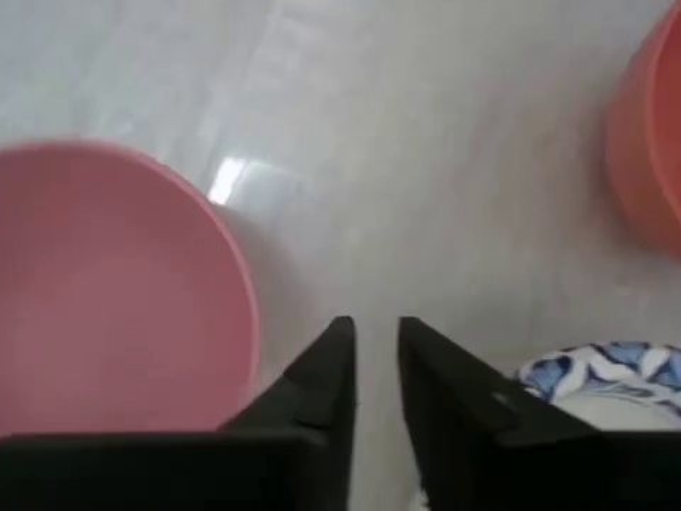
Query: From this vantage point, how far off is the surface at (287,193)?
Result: 24.6cm.
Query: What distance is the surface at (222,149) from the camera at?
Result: 24.3cm.
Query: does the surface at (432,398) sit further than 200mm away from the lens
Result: No.
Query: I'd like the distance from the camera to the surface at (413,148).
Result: 25.2cm.
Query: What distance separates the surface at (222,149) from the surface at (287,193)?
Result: 4.2cm.
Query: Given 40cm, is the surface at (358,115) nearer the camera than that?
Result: Yes.
